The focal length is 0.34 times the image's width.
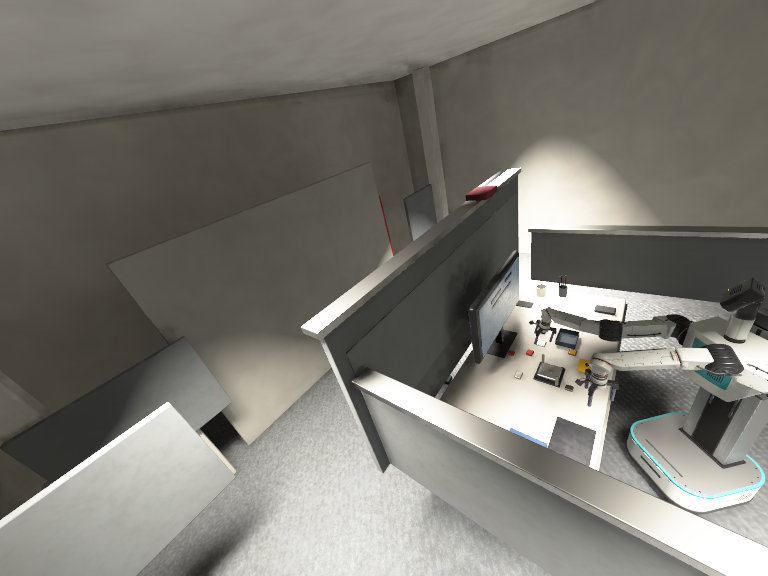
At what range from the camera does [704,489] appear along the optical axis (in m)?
1.66

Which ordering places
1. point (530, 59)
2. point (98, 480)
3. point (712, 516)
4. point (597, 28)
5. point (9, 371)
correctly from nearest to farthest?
point (98, 480) < point (712, 516) < point (9, 371) < point (597, 28) < point (530, 59)

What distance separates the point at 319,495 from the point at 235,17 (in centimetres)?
315.5

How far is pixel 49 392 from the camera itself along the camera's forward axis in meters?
2.38

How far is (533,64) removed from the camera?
3673 mm

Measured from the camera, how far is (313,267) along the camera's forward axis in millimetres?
3224

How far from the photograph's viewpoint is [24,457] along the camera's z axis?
1.66m

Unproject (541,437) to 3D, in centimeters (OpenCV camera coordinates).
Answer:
(90.0, 85.5, 165.0)

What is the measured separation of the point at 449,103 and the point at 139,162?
163.17 inches

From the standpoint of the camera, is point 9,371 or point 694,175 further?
point 694,175

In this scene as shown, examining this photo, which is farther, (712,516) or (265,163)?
(265,163)

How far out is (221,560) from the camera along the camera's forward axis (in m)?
2.15

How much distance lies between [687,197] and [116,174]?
6.00 meters

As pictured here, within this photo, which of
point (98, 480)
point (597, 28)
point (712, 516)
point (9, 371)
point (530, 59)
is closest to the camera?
point (98, 480)

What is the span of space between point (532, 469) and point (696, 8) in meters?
4.50

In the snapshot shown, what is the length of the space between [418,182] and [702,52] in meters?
3.70

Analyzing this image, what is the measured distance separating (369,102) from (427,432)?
4841 millimetres

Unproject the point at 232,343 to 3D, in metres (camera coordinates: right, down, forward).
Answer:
(-1.400, 0.513, 2.667)

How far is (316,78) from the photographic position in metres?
3.11

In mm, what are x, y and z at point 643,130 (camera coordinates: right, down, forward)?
(3039, -1845, 3380)

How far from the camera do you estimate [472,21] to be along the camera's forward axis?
255.4 centimetres

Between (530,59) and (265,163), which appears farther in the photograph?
(530,59)

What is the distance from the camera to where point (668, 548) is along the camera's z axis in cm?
69.0
